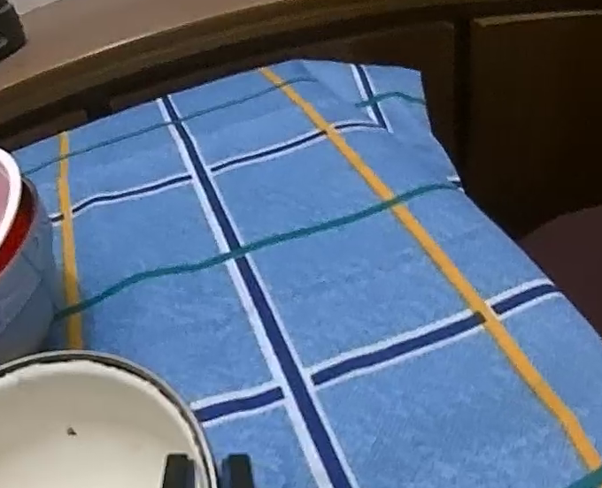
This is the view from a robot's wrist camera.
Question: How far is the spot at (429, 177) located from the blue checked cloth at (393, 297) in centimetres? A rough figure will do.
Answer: approx 9 cm

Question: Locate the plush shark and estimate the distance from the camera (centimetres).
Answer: I don't see a plush shark.

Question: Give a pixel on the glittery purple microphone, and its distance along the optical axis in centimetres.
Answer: There isn't a glittery purple microphone in this view.

